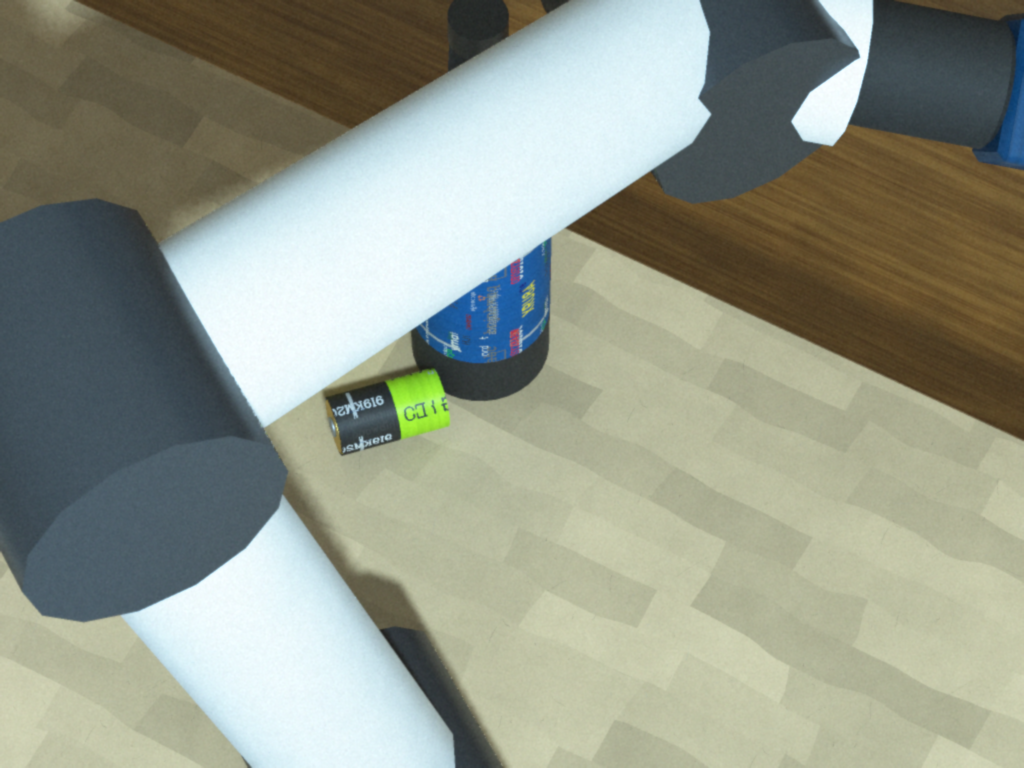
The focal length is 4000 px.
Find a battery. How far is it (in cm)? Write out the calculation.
Position in the image: (387, 411)
Endpoints: (330, 427), (444, 396)
Size in the image = sqrt((444 - 330)^2 + (427 - 396)^2) = 118 px
Real size: about 6.4 cm
Distance = focal length * real size / size in the image = 4000 * 6.4 / 118 = 216.9 cm
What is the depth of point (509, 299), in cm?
209.8
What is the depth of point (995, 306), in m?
2.632
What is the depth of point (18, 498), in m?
1.441
